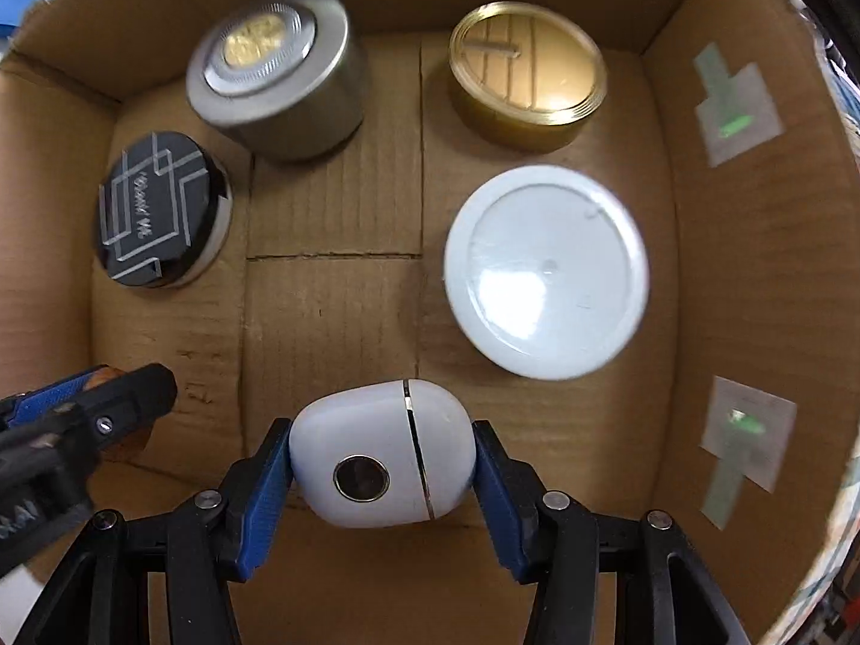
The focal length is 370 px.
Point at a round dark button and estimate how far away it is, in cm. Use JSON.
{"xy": [361, 479], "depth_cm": 9.7}
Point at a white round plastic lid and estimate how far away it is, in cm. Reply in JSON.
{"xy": [546, 272], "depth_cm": 10.0}
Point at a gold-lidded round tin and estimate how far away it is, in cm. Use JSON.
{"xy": [528, 77], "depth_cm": 10.1}
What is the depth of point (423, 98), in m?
0.137
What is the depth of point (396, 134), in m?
0.142
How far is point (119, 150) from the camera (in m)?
0.167
